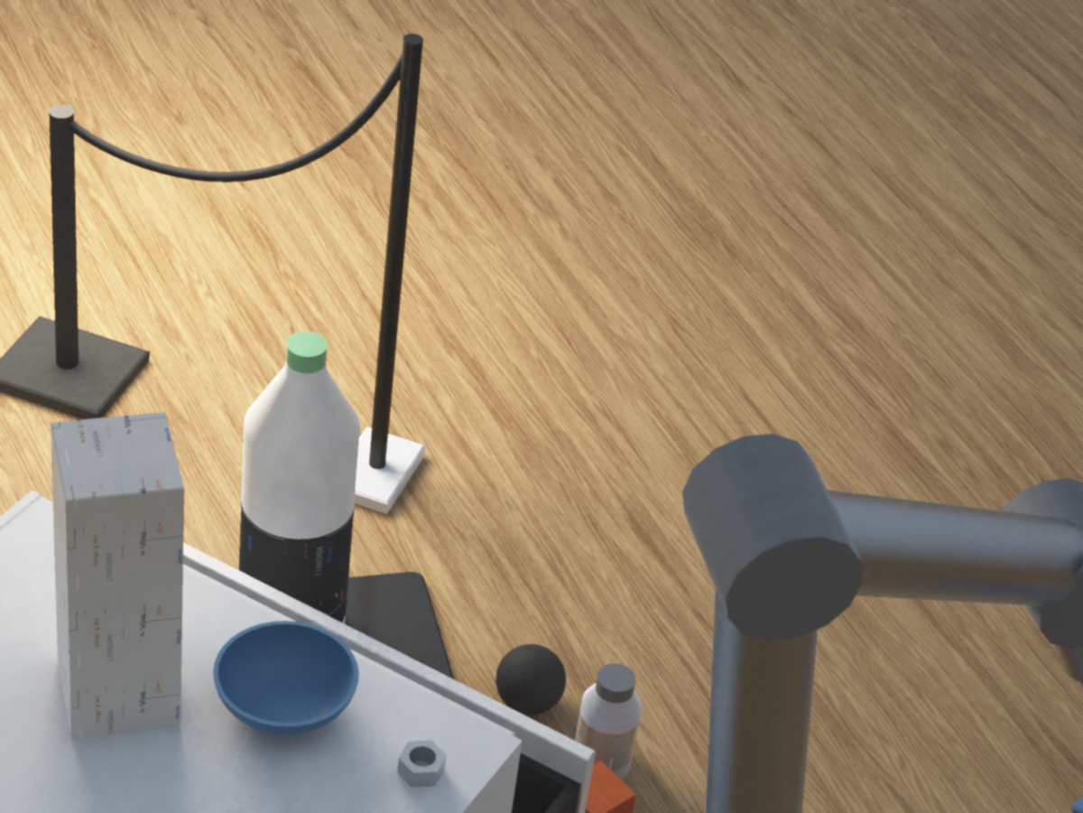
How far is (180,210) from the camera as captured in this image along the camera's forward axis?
7.881ft

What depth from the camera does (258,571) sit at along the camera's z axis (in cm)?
185.9

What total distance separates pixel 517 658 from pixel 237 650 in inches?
17.03

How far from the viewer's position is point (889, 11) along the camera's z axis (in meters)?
2.87

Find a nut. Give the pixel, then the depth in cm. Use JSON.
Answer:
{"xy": [421, 754], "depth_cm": 147.0}

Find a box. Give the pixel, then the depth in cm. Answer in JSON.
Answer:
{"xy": [118, 573], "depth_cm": 137.7}

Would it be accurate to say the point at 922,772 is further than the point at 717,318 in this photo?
No

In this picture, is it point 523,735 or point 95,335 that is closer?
point 523,735

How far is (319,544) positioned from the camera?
1836 mm

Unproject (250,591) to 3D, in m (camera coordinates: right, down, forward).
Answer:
(-0.219, 0.139, 1.795)

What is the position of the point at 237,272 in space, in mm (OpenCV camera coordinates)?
(-297, -131, 2333)

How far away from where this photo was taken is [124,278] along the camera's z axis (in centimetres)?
230.6

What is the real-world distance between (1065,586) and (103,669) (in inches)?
22.59

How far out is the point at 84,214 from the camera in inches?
93.65

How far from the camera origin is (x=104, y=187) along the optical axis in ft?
7.93

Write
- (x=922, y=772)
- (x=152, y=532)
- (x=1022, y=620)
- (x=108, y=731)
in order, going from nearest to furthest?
1. (x=152, y=532)
2. (x=108, y=731)
3. (x=922, y=772)
4. (x=1022, y=620)

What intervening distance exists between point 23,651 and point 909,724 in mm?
783

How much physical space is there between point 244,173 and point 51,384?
12.45 inches

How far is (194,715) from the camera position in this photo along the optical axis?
1482mm
